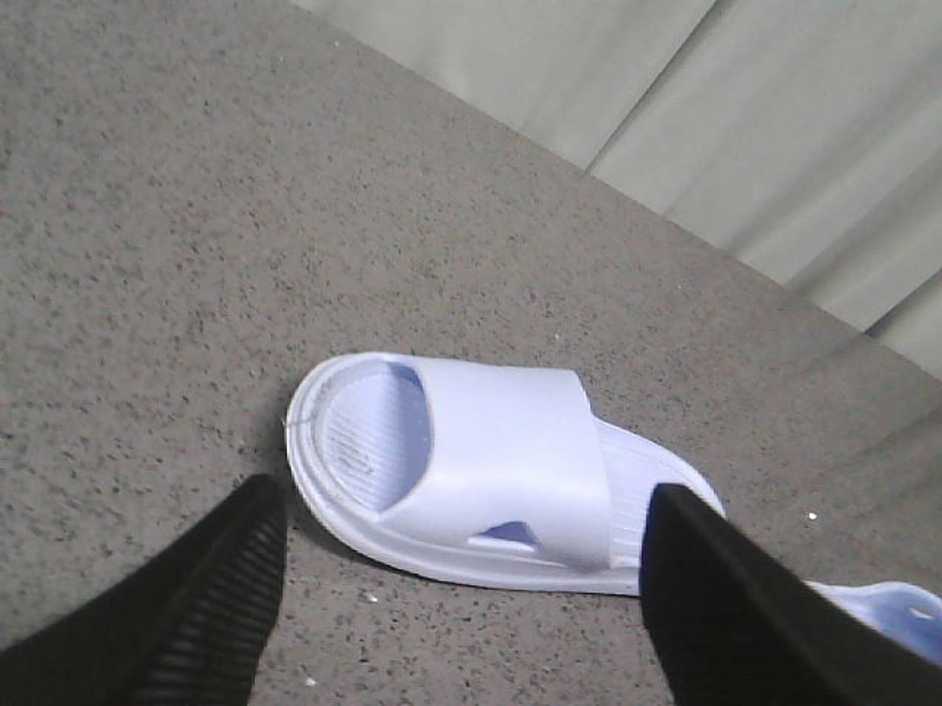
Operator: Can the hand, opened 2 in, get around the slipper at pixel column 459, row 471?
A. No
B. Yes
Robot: A. No
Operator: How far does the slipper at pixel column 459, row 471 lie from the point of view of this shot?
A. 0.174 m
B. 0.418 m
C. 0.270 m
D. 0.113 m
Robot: C. 0.270 m
